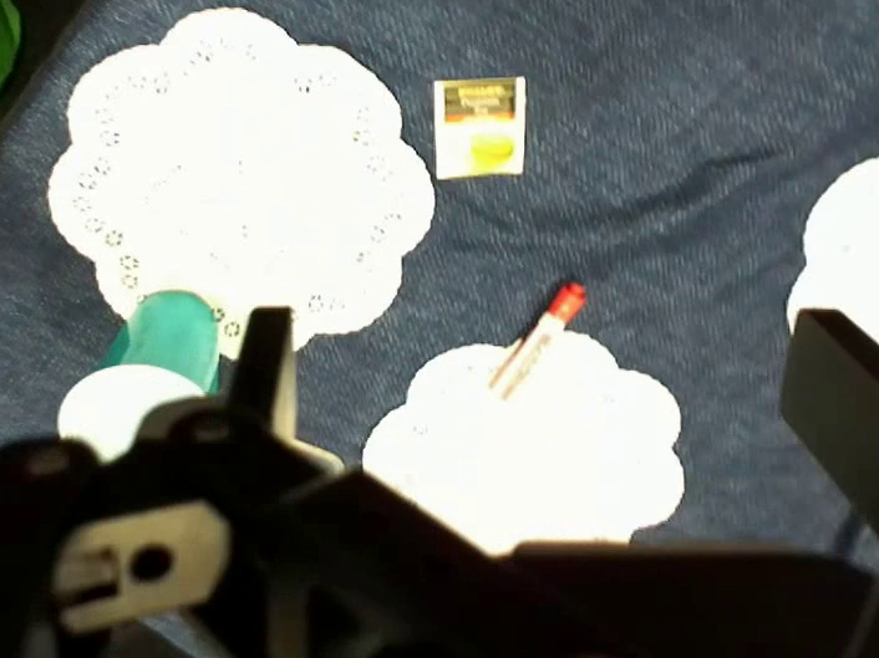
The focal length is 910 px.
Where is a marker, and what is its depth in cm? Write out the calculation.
Position in the image: (538, 345)
Edge pixels: (495, 395), (580, 284)
Span in pixels = √((580 - 495)² + (395 - 284)²) = 140 px
Real span ≈ 10.1 cm
Distance from the camera = focal length · real span / span in pixels = 910 · 10.1 / 140 = 65.7 cm
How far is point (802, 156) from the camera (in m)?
0.607
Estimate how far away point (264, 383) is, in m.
0.129
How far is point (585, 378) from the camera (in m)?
0.670
